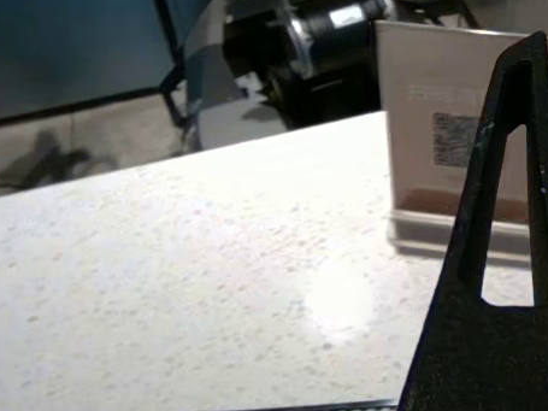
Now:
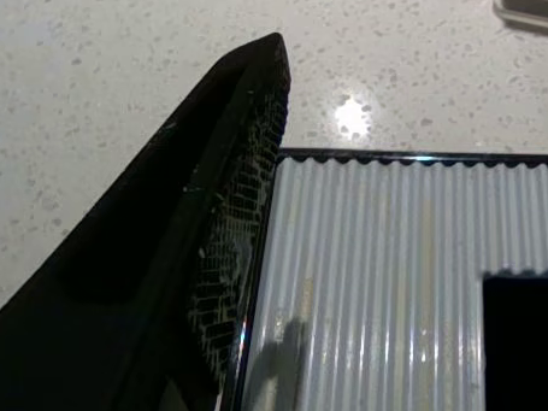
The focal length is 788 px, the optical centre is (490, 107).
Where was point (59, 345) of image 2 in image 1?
on the gripper
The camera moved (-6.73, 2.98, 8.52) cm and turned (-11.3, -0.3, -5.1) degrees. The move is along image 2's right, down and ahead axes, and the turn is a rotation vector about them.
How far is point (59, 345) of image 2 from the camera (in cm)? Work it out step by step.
Same point in image 1: it moves with the camera, so can't triangulate
Estimated depth ≈ 7.1 cm
